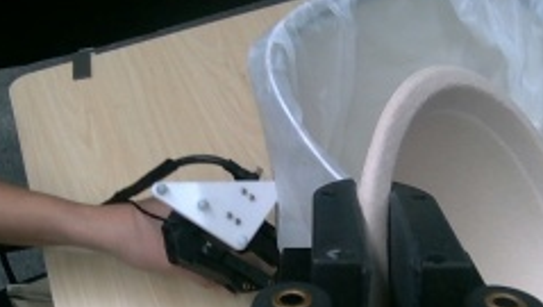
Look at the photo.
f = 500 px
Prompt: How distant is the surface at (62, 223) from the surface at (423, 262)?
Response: ~38.3 centimeters

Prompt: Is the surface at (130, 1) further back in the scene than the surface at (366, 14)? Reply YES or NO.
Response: YES

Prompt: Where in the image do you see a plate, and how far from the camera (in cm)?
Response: (510, 194), 19.9 centimeters

